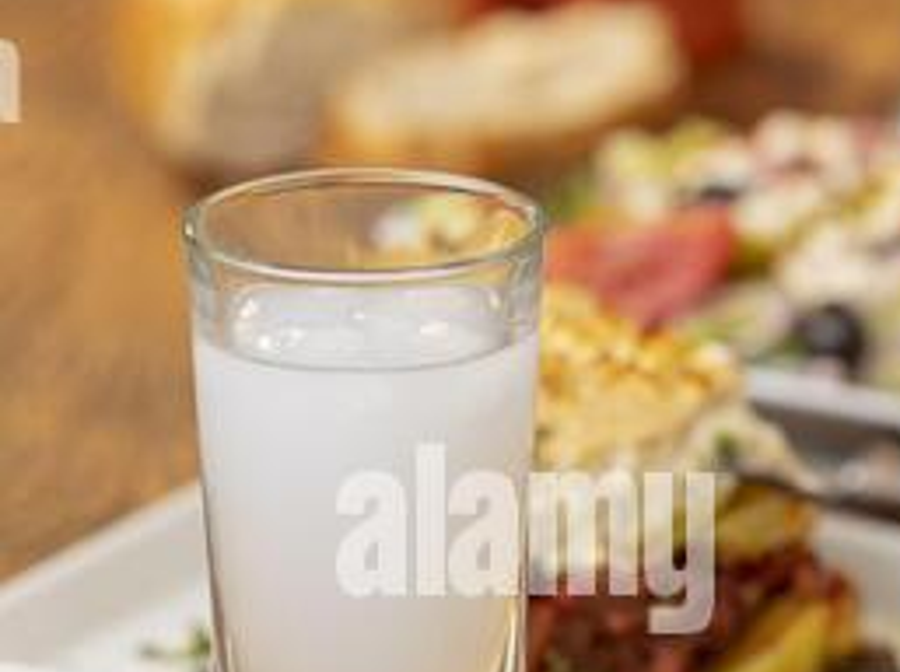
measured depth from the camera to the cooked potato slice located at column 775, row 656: 85.3 centimetres.
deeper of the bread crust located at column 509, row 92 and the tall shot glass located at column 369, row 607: The bread crust.
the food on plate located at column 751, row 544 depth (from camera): 85.6 centimetres.
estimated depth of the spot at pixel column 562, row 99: 113.9 centimetres.
